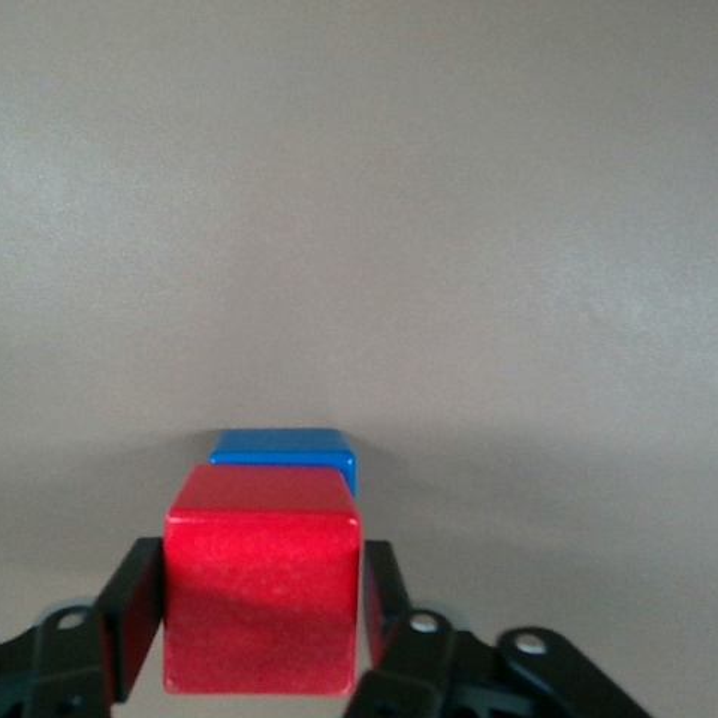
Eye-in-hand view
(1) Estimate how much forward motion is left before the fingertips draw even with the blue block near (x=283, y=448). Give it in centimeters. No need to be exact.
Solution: I'd say 4 centimeters.
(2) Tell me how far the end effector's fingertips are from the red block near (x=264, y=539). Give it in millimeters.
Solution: Close to 27 millimeters.
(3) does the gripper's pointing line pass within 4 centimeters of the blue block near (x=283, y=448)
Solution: yes
